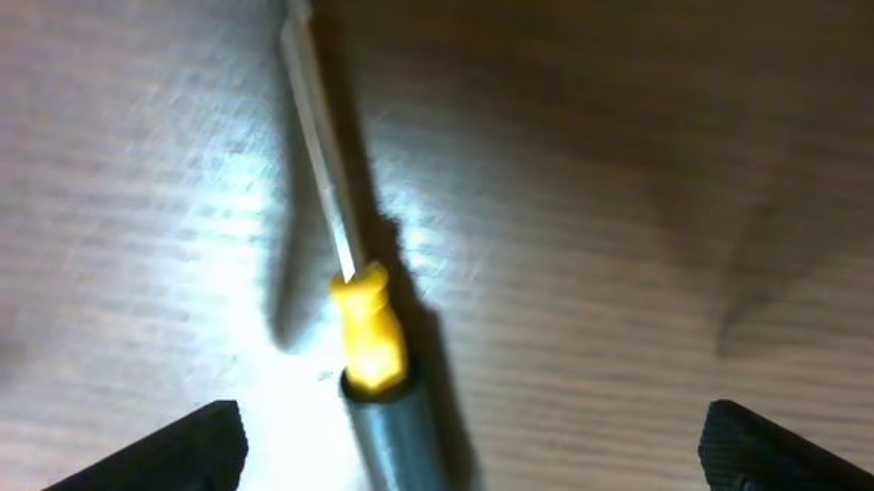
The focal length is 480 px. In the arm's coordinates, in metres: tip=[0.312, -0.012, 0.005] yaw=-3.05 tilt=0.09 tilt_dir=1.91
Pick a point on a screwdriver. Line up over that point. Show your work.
Screwdriver: at (382, 379)
Spot straight below the gripper: (466, 373)
Offset right in the picture ≈ -0.017 m
Offset up in the picture ≈ 0.011 m
Picture right, in the arm's axes = (cos(yaw), sin(yaw)) = (cos(-3.05), sin(-3.05)) = (-0.996, -0.091)
Picture up, in the arm's axes = (-sin(yaw), cos(yaw)) = (0.091, -0.996)
Move = offset right * picture right + offset up * picture up = -0.017 * (-0.996, -0.091) + 0.011 * (0.091, -0.996) = (0.018, -0.009) m
New position = tip + move = (0.312, -0.012) + (0.018, -0.009) = (0.330, -0.021) m
Distance to move = sqrt(0.018^2 + (-0.009)^2) = 0.02012 m
Lined up before the move (within 0.02 m)? 0.02012 >= 0.02, so no
